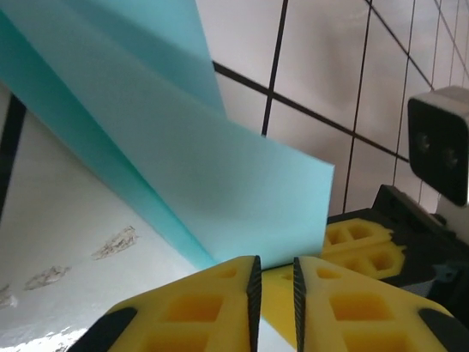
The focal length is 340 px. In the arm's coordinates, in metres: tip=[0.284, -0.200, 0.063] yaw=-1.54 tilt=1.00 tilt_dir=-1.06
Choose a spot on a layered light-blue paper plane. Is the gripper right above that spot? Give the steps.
Layered light-blue paper plane: pixel (216, 209)
Going straight down, the gripper lands at: (167, 237)
Gap right in the image ≈ 0.007 m
Gap up in the image ≈ 0.012 m
Image right, in the arm's axes = (cos(yaw), sin(yaw)) = (cos(-1.54), sin(-1.54)) = (0.031, -1.000)
Image up, in the arm's axes = (-sin(yaw), cos(yaw)) = (1.000, 0.031)
Move = gap right × image right + gap up × image up = 0.007 × (0.031, -1.000) + 0.012 × (1.000, 0.031) = (0.012, -0.007) m
New position = tip + move = (0.284, -0.200) + (0.012, -0.007) = (0.296, -0.207) m
Length of the move = √(0.012² + (-0.007)²) = 0.014 m
Lined up (within 0.02 m)? 0.014 < 0.02, so yes
